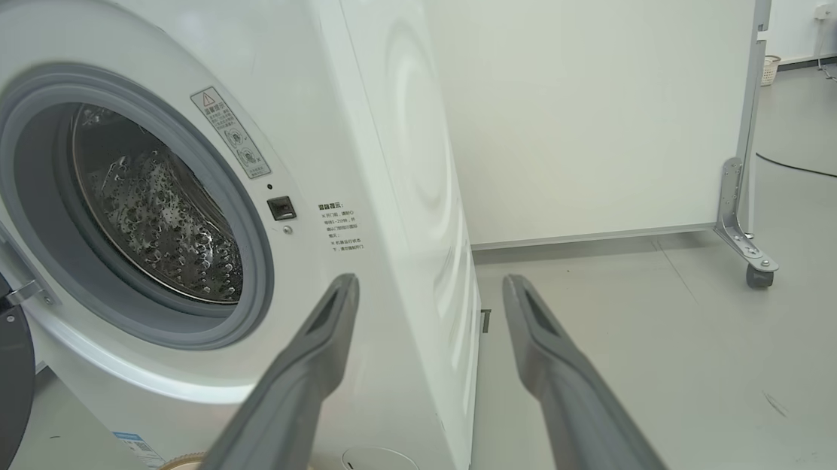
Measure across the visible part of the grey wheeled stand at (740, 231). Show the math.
True span ≈ 24.6 cm
Edges: (721, 173), (759, 287)
Apparent span = √((759 - 721)² + (287 - 173)²) = 120 px
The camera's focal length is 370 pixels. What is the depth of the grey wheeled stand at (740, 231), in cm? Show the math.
Depth = focal length · true span / apparent span = 370 · 24.6 / 120 = 75.8 cm
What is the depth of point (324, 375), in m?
0.080
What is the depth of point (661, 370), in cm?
61.4
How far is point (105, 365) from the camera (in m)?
0.475
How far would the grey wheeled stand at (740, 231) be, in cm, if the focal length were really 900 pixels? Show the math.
Depth = focal length · true span / apparent span = 900 · 24.6 / 120 = 184.5 cm
